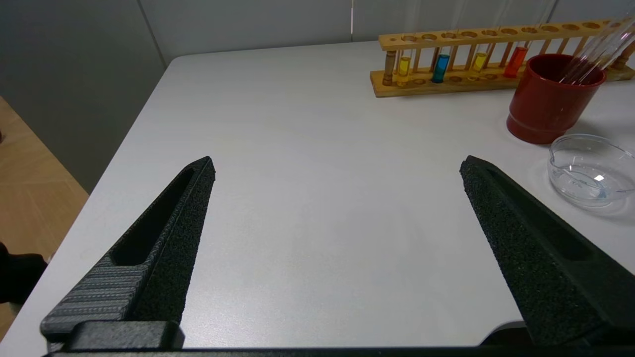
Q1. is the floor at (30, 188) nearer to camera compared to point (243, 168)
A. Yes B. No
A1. B. No

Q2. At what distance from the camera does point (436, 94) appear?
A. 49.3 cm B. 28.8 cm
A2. A. 49.3 cm

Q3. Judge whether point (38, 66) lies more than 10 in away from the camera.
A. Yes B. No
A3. A. Yes

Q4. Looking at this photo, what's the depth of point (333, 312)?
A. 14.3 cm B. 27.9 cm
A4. B. 27.9 cm

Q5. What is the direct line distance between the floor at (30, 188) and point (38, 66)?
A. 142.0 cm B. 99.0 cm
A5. A. 142.0 cm

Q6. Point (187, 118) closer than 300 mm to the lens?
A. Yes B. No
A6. B. No

